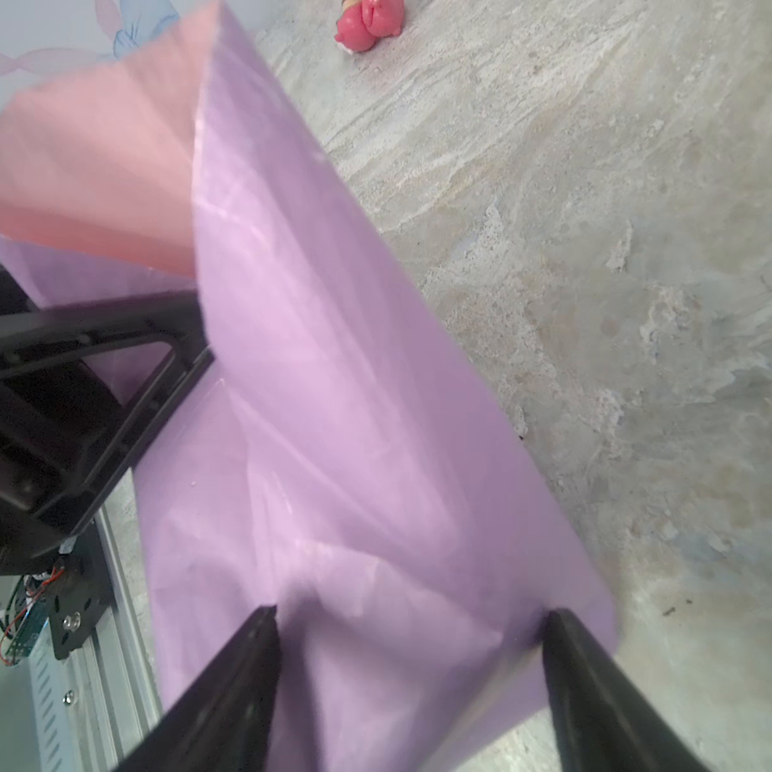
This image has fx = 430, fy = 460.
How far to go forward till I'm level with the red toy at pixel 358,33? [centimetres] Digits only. 36.9
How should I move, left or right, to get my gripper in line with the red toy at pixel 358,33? left
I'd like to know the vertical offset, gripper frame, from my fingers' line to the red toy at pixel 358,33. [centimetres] 16.8 up
